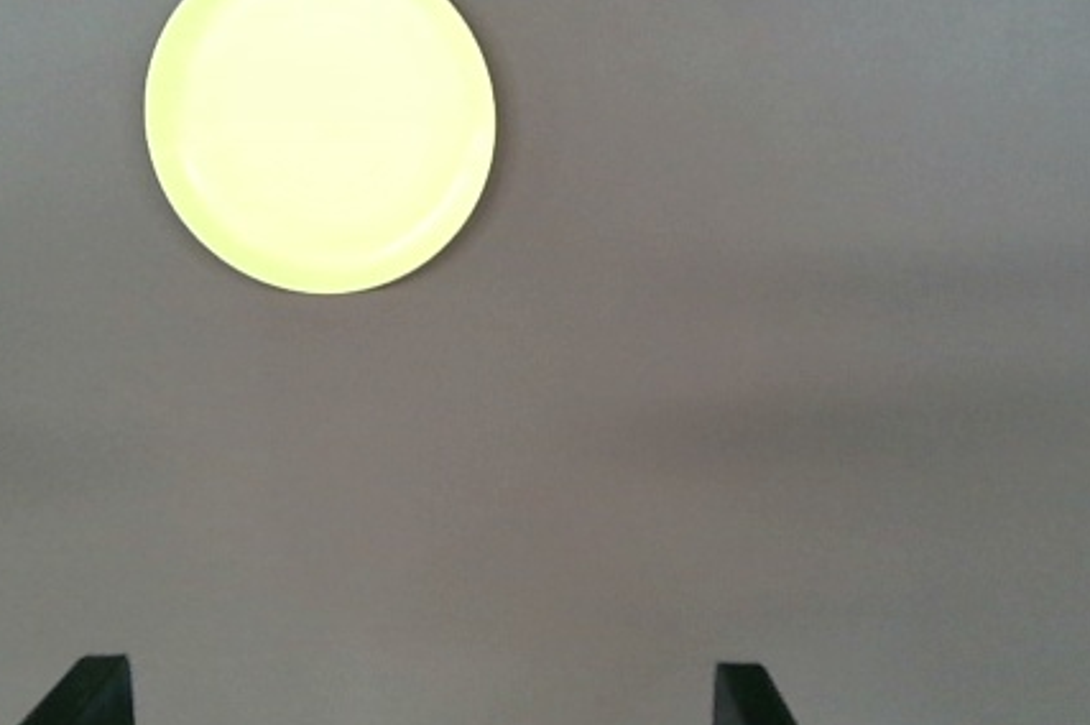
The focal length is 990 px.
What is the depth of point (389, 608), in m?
0.619
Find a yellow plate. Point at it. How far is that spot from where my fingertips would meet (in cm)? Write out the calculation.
Where the fingertips would meet: at (434, 687), depth ≈ 16.4 cm
Yellow plate: at (320, 88), depth ≈ 53.2 cm
Ahead = object depth − fingertip depth = 53.2 − 16.4 = 36.8 cm
Right of the fingertips ≈ -8.6 cm
Down from the fingertips ≈ -18.9 cm
Straight-line distance = √(ahead² + right² + down²) = √(36.8² + (-8.6)² + (-18.9)²) = 42.3 cm
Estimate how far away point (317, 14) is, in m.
0.522
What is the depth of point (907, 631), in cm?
63.8
